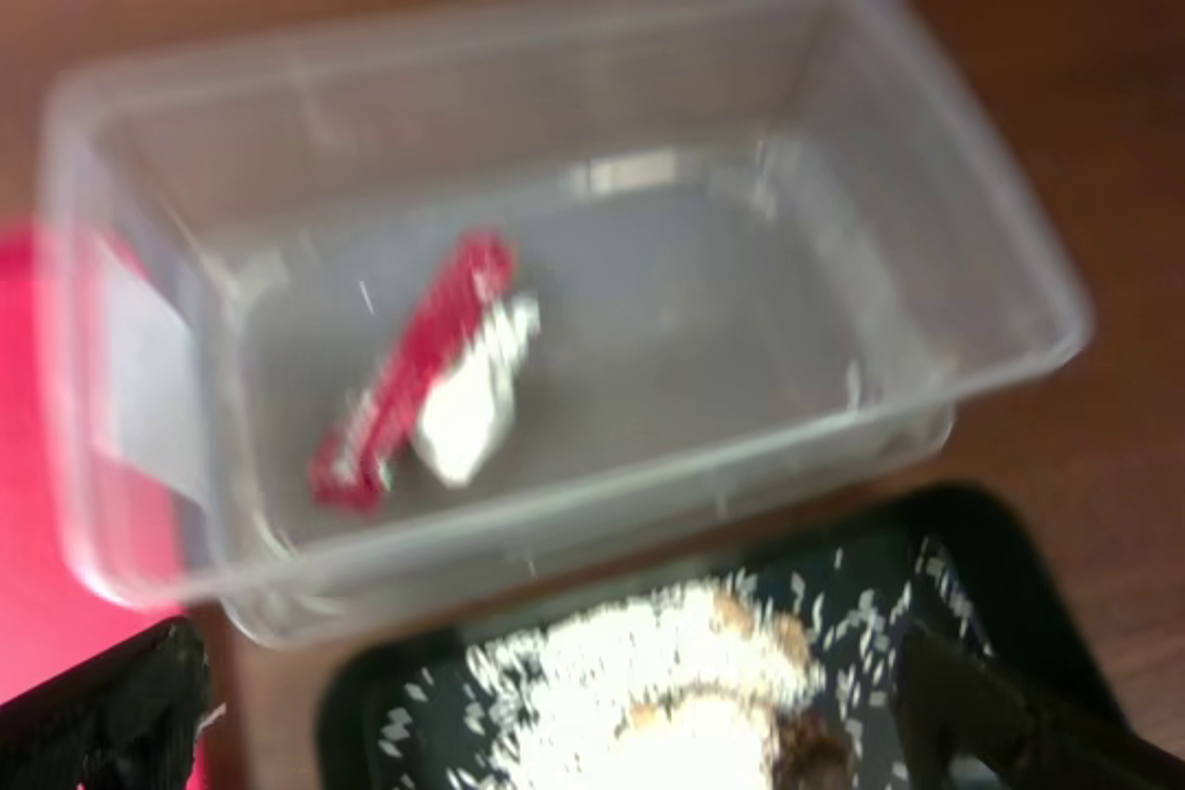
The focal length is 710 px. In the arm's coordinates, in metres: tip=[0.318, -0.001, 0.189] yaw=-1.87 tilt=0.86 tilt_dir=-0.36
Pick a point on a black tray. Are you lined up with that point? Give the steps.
Black tray: at (865, 551)
Spot straight below the gripper: (514, 695)
Error right in the picture ~ 0.145 m
Error up in the picture ~ 0.056 m
Picture right, in the arm's axes = (cos(yaw), sin(yaw)) = (cos(-1.87), sin(-1.87)) = (-0.295, -0.956)
Picture up, in the arm's axes = (-sin(yaw), cos(yaw)) = (0.956, -0.295)
Move = error right * picture right + error up * picture up = 0.145 * (-0.295, -0.956) + 0.056 * (0.956, -0.295) = (0.011, -0.155) m
Target = tip + move = (0.318, -0.001) + (0.011, -0.155) = (0.329, -0.156) m
Distance to move = sqrt(0.011**2 + (-0.155)**2) = 0.155 m
Lined up (within 0.02 m)? 0.155 >= 0.02, so no
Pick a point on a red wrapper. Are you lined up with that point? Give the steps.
Red wrapper: at (358, 450)
Spot straight below the gripper: (514, 695)
Error right in the picture ~ -0.060 m
Error up in the picture ~ 0.081 m
Picture right, in the arm's axes = (cos(yaw), sin(yaw)) = (cos(-1.87), sin(-1.87)) = (-0.295, -0.956)
Picture up, in the arm's axes = (-sin(yaw), cos(yaw)) = (0.956, -0.295)
Move = error right * picture right + error up * picture up = -0.060 * (-0.295, -0.956) + 0.081 * (0.956, -0.295) = (0.095, 0.033) m
Target = tip + move = (0.318, -0.001) + (0.095, 0.033) = (0.413, 0.032) m
Distance to move = sqrt(0.095**2 + 0.033**2) = 0.101 m
Lined up (within 0.02 m)? 0.101 >= 0.02, so no
